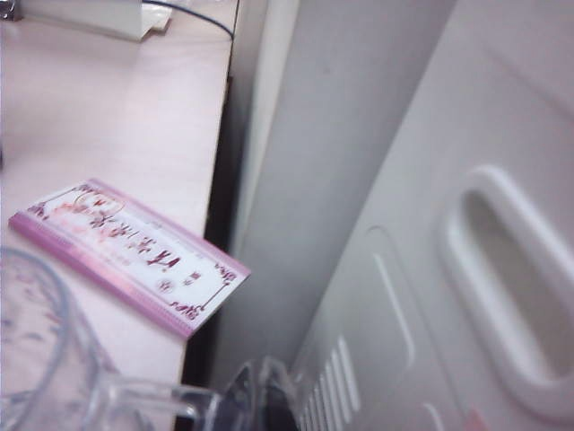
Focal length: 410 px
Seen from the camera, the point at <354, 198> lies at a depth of 28.9cm.
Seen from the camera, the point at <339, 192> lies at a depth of 28.6cm.
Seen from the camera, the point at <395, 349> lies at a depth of 19.9cm.
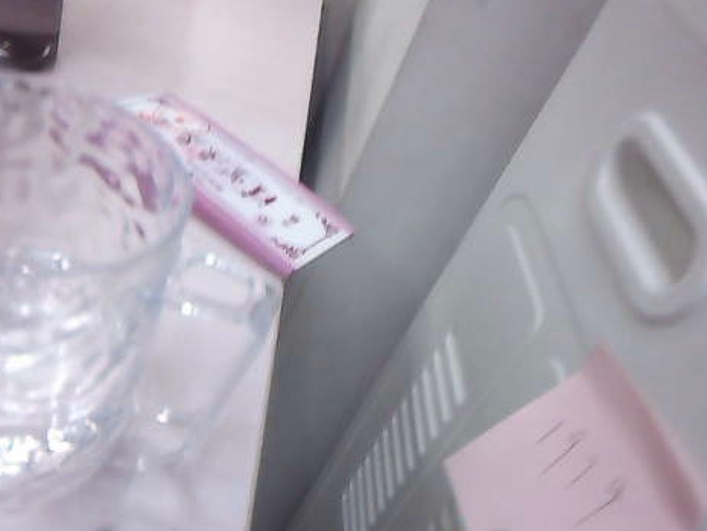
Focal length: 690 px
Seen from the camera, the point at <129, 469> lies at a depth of 21.8cm.
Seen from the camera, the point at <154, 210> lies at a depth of 19.2cm.
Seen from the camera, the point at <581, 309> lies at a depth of 26.0cm.
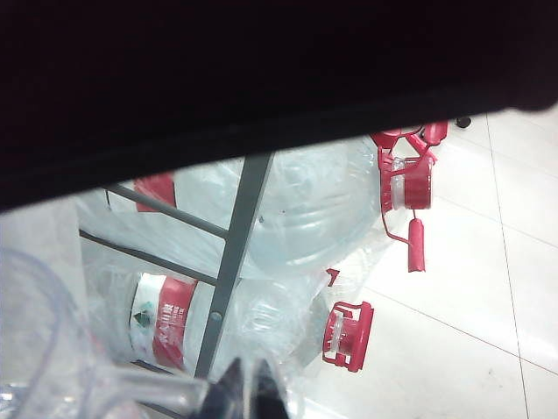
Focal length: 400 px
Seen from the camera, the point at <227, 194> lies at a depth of 38.4cm.
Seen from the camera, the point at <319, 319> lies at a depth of 61.8cm.
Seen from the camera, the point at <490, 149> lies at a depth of 162.6cm.
